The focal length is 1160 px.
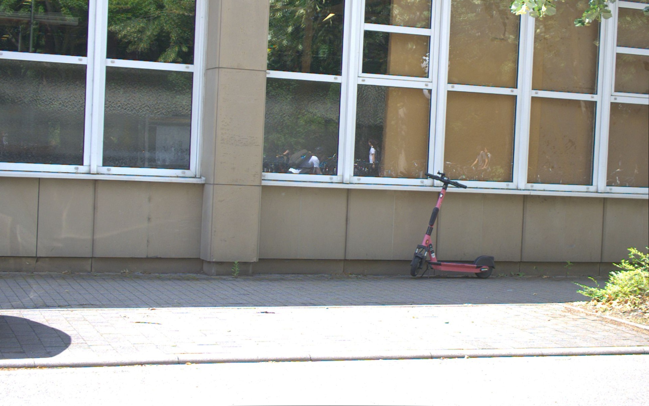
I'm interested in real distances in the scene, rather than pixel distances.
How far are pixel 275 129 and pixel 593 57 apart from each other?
4408 mm

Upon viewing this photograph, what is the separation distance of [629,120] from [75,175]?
23.5 ft

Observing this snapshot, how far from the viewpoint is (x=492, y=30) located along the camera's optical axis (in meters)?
14.2

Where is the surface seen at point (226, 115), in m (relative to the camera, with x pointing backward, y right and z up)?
(-12.38, -1.03, 0.89)

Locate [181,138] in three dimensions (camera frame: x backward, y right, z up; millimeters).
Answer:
(-13891, -1689, 723)

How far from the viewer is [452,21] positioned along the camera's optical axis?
13801mm

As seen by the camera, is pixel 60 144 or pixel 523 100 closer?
pixel 60 144

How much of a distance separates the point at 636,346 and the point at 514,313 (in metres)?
1.58

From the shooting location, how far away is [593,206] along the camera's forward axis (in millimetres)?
14503

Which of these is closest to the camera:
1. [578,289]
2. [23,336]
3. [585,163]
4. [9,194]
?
[23,336]

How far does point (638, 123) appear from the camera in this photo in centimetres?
1503

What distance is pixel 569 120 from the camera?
47.8ft

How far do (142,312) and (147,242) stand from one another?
2.23 m

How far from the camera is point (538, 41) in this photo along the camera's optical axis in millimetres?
14211

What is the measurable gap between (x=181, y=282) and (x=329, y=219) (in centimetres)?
192

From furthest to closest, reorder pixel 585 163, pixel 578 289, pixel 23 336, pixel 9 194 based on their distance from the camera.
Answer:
pixel 585 163 → pixel 578 289 → pixel 9 194 → pixel 23 336

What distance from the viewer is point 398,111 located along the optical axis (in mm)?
13805

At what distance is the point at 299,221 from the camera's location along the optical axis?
517 inches

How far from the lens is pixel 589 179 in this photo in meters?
14.8

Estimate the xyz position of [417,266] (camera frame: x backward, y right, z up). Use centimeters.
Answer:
(-1367, 113, -79)

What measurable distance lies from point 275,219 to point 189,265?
1102 millimetres

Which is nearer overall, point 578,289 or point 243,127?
point 243,127

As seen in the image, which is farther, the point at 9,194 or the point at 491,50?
the point at 491,50
